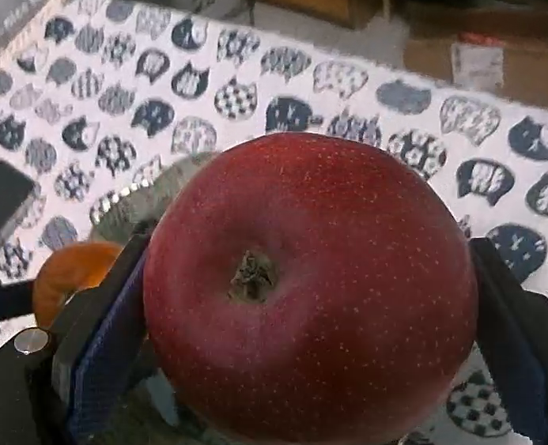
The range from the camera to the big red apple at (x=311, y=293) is 7.3 cm.
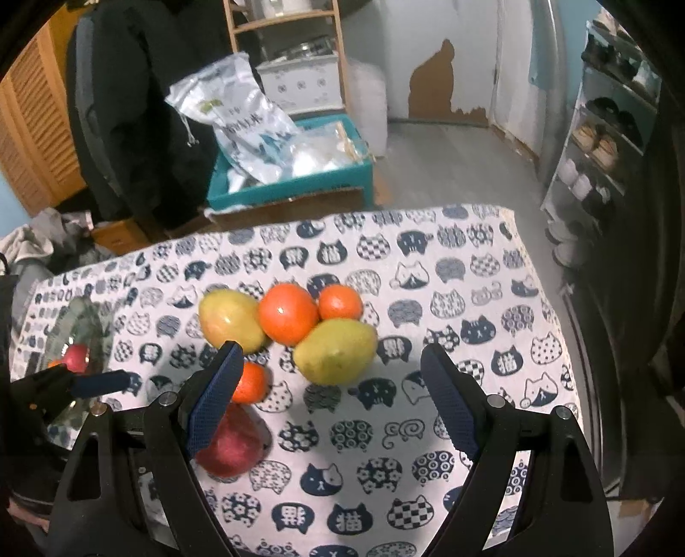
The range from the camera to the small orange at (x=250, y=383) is 23.2 cm.
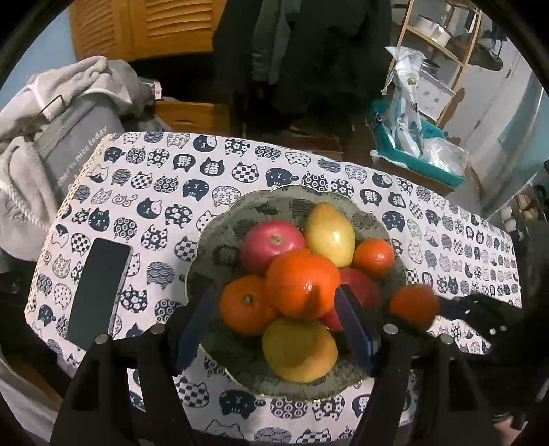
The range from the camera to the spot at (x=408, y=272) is 25.1 cm.
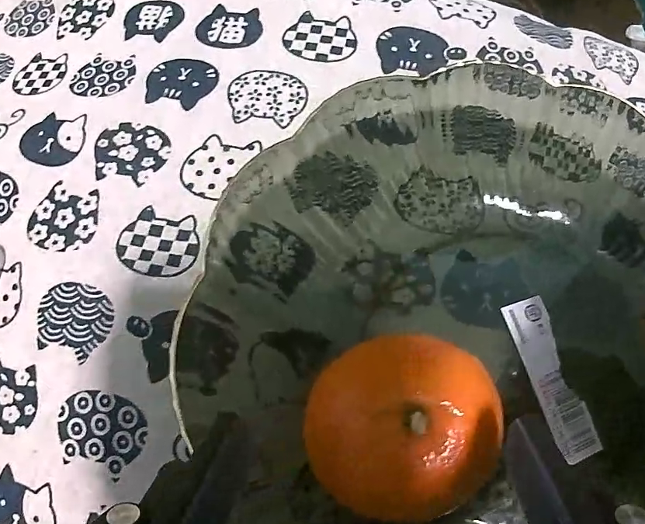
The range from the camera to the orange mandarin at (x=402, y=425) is 12.4 cm.
